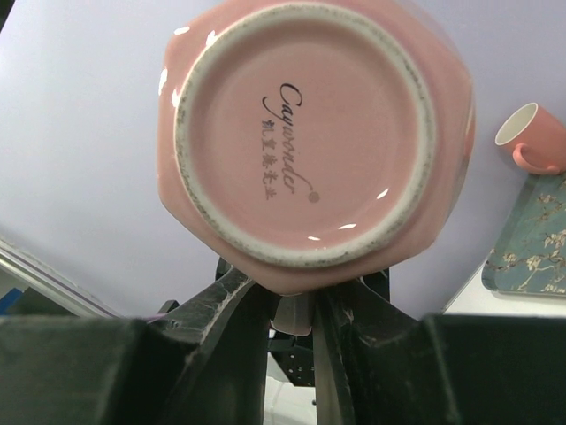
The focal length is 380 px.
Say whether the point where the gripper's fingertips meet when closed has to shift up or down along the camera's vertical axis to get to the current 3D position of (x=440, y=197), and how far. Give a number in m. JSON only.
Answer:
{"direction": "up", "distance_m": 0.020}

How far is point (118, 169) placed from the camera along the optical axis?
700mm

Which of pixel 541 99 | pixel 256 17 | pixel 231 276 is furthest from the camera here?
pixel 541 99

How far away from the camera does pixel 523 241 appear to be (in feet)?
1.867

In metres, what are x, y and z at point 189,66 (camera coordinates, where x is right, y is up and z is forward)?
(-0.018, 0.028, 0.073)

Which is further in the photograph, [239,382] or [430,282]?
[430,282]

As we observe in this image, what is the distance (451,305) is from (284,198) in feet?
2.175

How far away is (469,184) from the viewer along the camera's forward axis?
67.0 centimetres

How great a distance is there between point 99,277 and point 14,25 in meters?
0.466

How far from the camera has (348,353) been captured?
66 mm

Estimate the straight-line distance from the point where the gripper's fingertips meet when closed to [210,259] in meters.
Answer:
0.597

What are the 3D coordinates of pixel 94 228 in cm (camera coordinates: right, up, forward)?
(-35.4, -3.1, 72.9)

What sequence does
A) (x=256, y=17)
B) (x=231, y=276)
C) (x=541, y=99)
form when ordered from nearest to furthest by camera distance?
(x=256, y=17), (x=231, y=276), (x=541, y=99)

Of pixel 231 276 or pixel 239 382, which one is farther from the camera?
pixel 231 276

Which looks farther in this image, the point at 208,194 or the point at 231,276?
the point at 231,276

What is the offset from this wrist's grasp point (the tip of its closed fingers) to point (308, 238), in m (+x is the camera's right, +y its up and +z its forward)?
(0.001, 0.012, -0.074)

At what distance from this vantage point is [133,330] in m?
0.035

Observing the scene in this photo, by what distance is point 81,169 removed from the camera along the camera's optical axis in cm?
70.5

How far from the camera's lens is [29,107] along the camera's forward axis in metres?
0.688

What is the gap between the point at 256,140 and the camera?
7.6 centimetres

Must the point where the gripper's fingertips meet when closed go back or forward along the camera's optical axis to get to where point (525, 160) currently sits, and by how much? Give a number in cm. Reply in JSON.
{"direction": "forward", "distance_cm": 40.4}

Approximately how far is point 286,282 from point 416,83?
46 millimetres

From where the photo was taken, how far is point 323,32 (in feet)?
0.229

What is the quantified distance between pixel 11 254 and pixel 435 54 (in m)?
0.855

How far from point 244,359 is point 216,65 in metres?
0.062

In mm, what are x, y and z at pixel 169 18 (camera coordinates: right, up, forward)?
(-188, 323, 636)
